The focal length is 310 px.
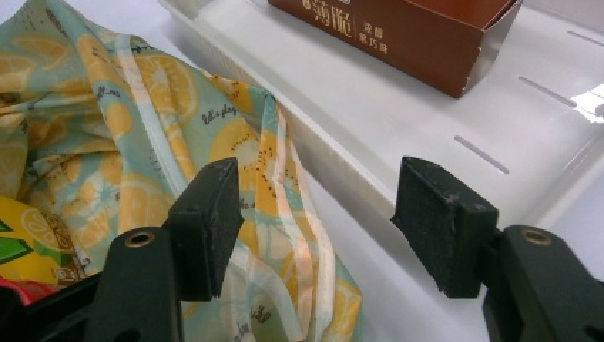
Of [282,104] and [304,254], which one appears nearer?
[304,254]

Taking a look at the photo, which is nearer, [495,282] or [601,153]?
[495,282]

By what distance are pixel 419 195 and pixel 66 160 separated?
0.838ft

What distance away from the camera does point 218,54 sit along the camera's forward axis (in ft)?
0.719

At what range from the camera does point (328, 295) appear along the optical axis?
129mm

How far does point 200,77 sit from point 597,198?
0.230m

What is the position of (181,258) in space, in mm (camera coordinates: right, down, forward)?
(-27, 20, 70)

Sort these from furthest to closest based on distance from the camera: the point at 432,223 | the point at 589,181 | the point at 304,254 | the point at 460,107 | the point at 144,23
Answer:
the point at 144,23 → the point at 460,107 → the point at 589,181 → the point at 304,254 → the point at 432,223

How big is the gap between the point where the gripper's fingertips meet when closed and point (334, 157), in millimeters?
57

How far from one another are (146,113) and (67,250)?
0.402 ft

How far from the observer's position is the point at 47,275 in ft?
0.539

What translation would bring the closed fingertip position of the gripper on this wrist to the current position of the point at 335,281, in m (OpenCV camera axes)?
(0.006, 0.041, 0.020)

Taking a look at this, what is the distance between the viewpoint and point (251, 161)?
0.171 m

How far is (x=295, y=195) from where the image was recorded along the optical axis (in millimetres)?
160

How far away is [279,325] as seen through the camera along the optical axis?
11.8 centimetres

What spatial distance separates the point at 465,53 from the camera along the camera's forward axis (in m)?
0.171

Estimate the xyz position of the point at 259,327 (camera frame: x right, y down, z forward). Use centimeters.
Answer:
(-1.6, 6.0, 11.9)

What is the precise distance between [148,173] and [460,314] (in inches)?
6.02

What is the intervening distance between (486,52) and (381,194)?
0.350ft

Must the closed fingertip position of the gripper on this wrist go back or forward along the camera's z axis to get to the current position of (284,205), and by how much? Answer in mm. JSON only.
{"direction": "forward", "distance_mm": 36}

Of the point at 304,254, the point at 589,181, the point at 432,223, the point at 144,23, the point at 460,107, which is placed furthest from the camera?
the point at 144,23

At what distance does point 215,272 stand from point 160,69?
13.2cm

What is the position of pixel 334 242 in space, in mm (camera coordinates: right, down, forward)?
(18, 41, 175)

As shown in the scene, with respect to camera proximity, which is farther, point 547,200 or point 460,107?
point 460,107

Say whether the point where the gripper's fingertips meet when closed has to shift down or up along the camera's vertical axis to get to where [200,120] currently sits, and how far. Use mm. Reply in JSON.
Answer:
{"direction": "up", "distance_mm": 35}

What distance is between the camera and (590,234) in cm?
15.6

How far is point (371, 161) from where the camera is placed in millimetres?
191
